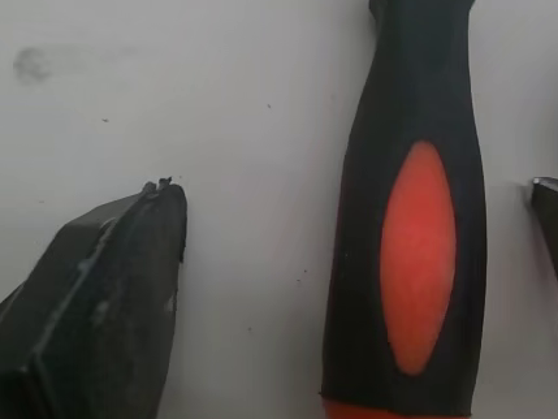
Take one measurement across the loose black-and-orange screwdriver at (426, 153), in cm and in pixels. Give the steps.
Actual size ≈ 2.3 cm
Endpoints: (349, 146), (481, 159)
Size in the image = √((481 - 349)² + (159 - 146)²) = 133 px
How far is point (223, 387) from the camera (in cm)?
8.9
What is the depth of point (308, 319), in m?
0.093
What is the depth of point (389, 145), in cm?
8.6
